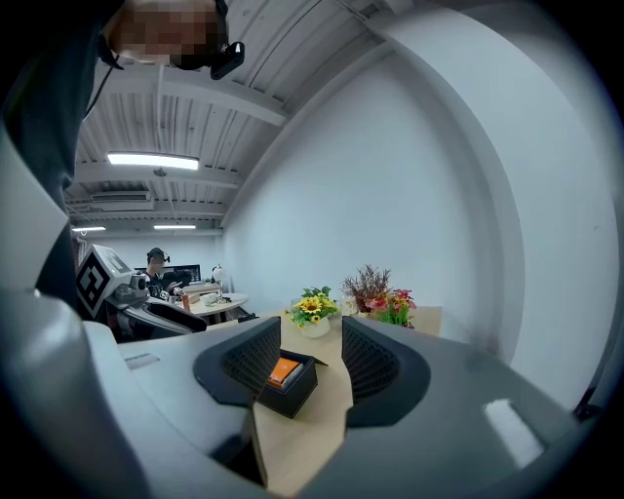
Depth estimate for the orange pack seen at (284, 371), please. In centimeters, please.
28.2 cm

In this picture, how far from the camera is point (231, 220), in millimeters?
3589 mm

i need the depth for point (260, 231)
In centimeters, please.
220.7 cm

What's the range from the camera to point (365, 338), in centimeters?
7.7 cm

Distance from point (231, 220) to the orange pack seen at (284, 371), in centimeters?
400.5 cm

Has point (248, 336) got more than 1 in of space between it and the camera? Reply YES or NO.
YES

